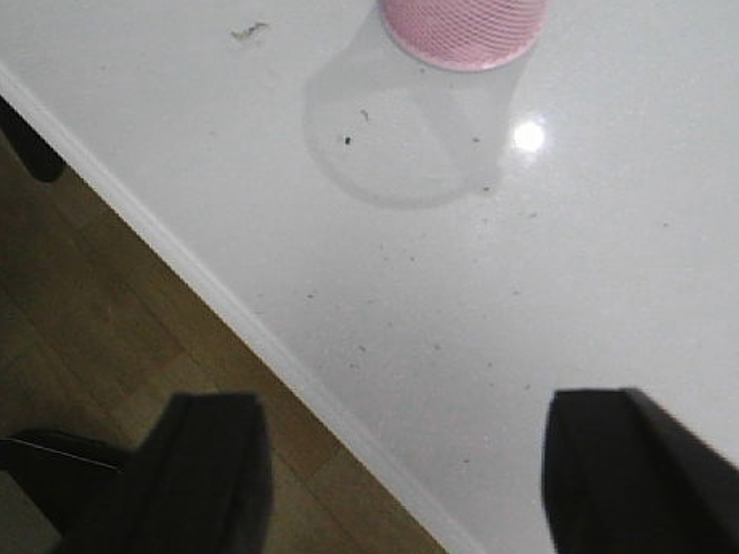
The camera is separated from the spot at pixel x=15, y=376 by 1115 mm.
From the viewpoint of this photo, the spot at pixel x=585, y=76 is 368 mm away.
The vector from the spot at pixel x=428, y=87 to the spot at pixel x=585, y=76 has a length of 75 mm.
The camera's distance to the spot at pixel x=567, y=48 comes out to 373 mm.
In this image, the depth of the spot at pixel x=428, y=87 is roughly 364 mm.
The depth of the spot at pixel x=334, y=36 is 374 mm.
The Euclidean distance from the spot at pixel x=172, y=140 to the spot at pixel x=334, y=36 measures 92 mm.
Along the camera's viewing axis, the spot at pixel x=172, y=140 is 351 mm out.
